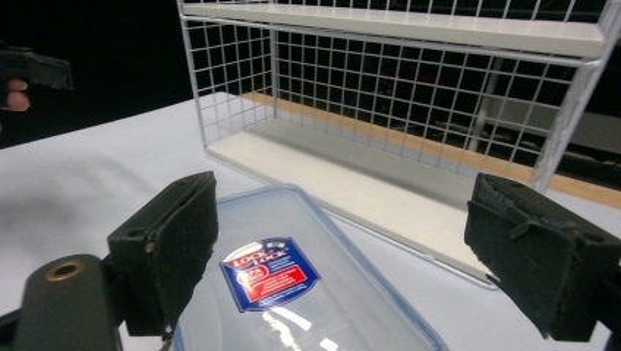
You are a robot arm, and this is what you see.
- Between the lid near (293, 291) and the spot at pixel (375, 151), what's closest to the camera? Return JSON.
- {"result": "lid near (293, 291)"}
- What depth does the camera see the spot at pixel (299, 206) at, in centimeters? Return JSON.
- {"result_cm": 25.5}
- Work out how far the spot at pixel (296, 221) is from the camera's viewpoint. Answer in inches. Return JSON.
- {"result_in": 9.4}
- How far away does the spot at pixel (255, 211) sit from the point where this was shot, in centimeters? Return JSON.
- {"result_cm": 24.8}
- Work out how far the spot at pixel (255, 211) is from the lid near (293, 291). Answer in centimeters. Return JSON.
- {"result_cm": 8.0}
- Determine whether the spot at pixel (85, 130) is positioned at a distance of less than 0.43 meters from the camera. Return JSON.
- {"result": false}
